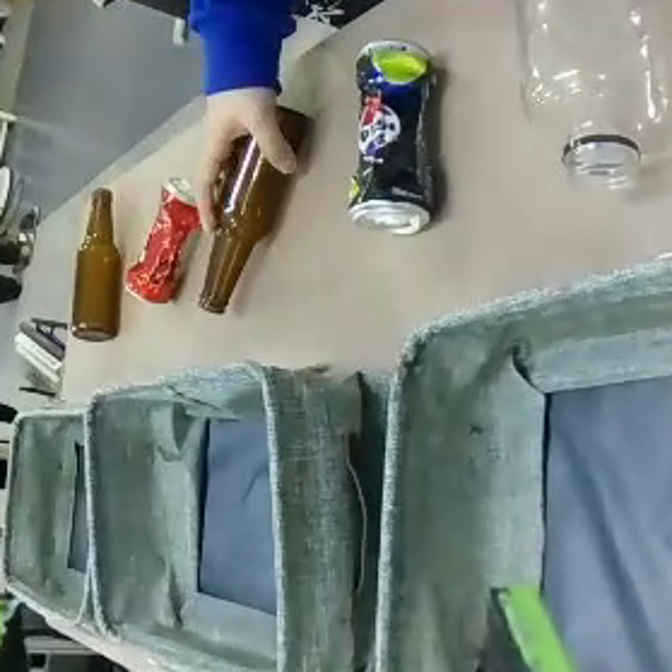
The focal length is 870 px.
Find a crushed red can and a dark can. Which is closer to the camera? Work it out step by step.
Crushed red can: at (155, 273), depth ≈ 88.1 cm
Dark can: at (396, 75), depth ≈ 56.9 cm
Depths: 56.9 < 88.1
Closer to the camera: dark can
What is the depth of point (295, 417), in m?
0.526
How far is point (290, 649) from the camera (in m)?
0.510
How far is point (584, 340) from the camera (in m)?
0.440
